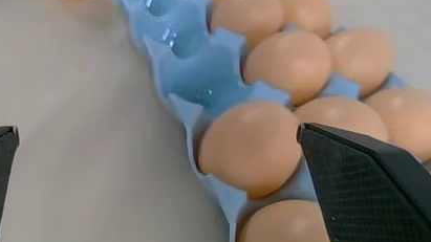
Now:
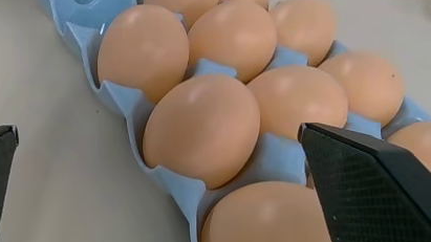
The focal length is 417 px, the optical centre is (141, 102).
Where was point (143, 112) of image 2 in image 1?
[201, 126]
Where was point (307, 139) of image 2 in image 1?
on the gripper
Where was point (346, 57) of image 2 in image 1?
[398, 91]
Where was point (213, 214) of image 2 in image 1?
[251, 221]
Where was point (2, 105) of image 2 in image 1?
[82, 103]
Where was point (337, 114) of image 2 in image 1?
hidden
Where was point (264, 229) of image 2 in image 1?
[292, 240]
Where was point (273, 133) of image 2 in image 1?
hidden
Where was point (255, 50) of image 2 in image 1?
[309, 77]
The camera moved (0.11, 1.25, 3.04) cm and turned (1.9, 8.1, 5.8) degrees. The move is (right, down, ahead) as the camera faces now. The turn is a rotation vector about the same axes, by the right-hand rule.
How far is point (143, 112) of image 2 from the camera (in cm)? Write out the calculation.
In image 1: (201, 126)
Lens distortion: small
Without the rotation = (201, 126) rotated by (-1.9, -8.1, -5.8) degrees = (145, 136)
Shift in y = 136 - 112 = 24 px
Pixels from centre = 136 - 102 = 34 px
Depth = (focal length · move down - pixels from centre · move ahead) / shift = (417 · 1.25 - 34 · 3.04) / 24 = (521.25 - 103.36) / 24 = 417.89 / 24 = 17.4 cm
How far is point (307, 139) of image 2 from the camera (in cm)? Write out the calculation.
In image 1: it moves with the camera, so can't triangulate
Depth ≈ 10.1 cm
